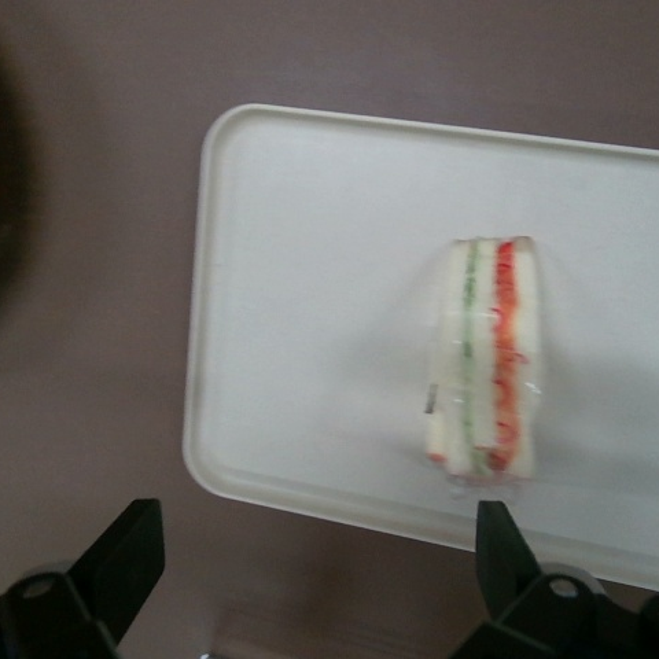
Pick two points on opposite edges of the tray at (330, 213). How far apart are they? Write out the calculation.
Real span ≈ 26.9 cm
Opposite edges: (470, 547), (518, 135)
Span in pixels = √((518 - 470)² + (547 - 135)²) = 415 px
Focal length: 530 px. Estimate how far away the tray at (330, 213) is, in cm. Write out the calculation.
Distance = focal length × real span / span in pixels = 530 × 26.9 / 415 = 34.4 cm
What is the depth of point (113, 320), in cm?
38.1
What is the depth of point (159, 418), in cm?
39.1
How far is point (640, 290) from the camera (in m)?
0.315
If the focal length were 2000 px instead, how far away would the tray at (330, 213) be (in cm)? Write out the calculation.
Distance = focal length × real span / span in pixels = 2000 × 26.9 / 415 = 129.6 cm
